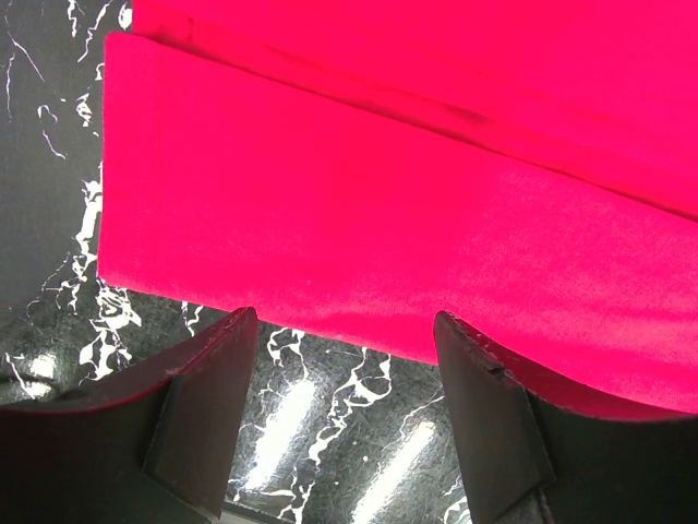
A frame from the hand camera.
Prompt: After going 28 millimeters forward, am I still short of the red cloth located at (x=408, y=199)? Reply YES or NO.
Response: YES

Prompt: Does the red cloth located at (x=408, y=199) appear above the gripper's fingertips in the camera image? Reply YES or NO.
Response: YES.

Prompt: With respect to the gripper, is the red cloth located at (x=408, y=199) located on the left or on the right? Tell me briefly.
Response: Right for the red cloth located at (x=408, y=199).

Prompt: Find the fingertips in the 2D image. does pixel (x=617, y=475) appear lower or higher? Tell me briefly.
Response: In the 2D image, pixel (x=617, y=475) appears lower than the fingertips.

